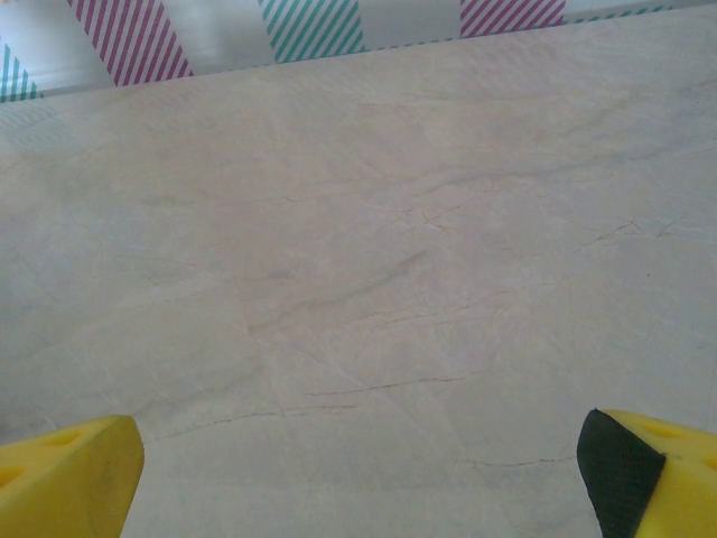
Question: Can you tell me whether point (645, 339) or point (48, 450) is closer to the camera?
Answer: Point (48, 450) is nearer the lens.

Question: what depth is point (471, 160) at
Answer in centimetres.
Answer: Somewhere near 26.5 cm.

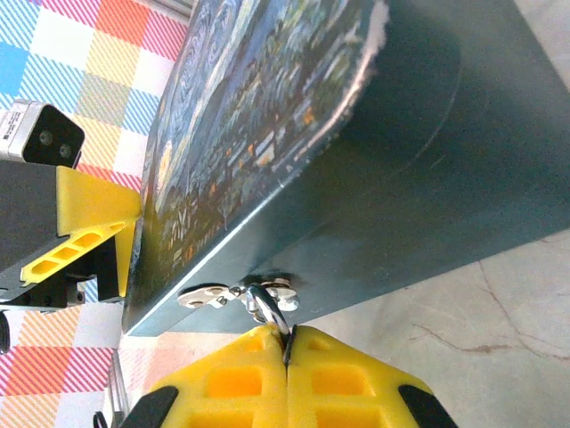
Question: Can you tell me whether point (30, 61) or point (80, 232) is closer to the camera?
Answer: Point (80, 232) is nearer the lens.

Question: what depth is point (166, 19) at
Answer in centimetres.
Answer: Somewhere near 74.4 cm.

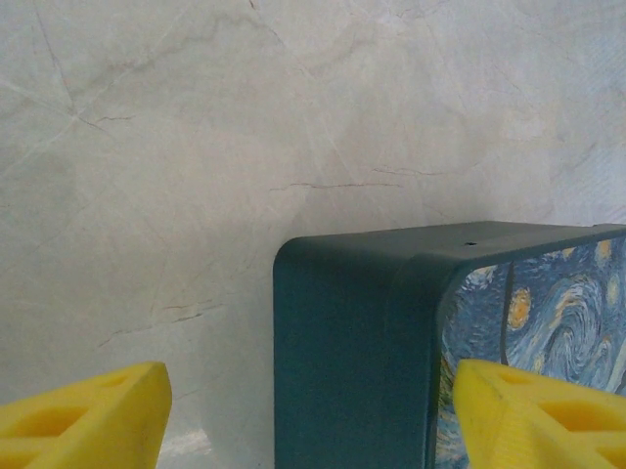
Question: Can you tell me whether point (619, 191) or point (267, 411) is closer to the camera?
Answer: Point (267, 411) is nearer the lens.

Question: what depth is point (216, 435) at
Answer in centimetres.
Answer: Somewhere near 14.0 cm.

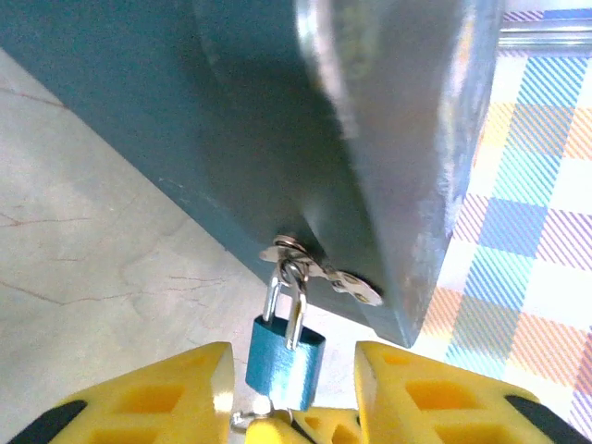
Question: Can you tell me whether point (28, 142) or point (579, 107) is closer to the camera?
Answer: Point (28, 142) is nearer the lens.

Question: what depth is point (371, 216) at
Answer in centimetres.
Answer: Somewhere near 6.3 cm.

